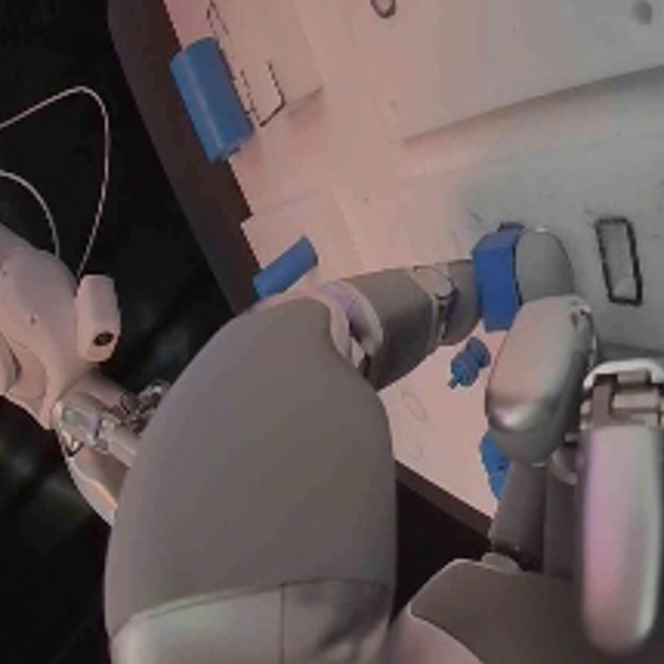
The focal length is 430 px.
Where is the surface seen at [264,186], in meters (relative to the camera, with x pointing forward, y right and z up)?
(0.309, -0.052, 0.084)

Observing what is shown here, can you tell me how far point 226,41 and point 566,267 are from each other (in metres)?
0.208

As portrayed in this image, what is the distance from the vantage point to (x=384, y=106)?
0.491 ft

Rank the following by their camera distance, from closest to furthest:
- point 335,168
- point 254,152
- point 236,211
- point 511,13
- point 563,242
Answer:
point 511,13 < point 563,242 < point 335,168 < point 254,152 < point 236,211

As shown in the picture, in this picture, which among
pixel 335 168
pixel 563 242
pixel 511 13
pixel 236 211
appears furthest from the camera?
pixel 236 211

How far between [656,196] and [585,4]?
0.140 ft

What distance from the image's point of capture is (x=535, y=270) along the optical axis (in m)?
0.114

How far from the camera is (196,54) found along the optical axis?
242 mm

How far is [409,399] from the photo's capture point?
29.3cm

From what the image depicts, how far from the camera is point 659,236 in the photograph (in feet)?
0.278

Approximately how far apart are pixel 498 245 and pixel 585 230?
27 millimetres

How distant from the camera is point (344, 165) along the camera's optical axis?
0.207m

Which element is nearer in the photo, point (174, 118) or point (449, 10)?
point (449, 10)

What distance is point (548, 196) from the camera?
0.110 m

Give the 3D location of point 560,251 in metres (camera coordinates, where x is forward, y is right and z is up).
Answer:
(0.113, 0.068, 0.020)

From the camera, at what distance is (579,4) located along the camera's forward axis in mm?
73

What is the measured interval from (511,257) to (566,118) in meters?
0.037

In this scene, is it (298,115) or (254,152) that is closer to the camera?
(298,115)

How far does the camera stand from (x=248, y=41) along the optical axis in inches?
7.40

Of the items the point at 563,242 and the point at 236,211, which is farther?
the point at 236,211

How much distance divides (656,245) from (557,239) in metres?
0.032

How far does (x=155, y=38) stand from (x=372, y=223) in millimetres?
328

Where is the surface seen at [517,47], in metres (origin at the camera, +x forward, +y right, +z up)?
(0.093, 0.045, 0.061)
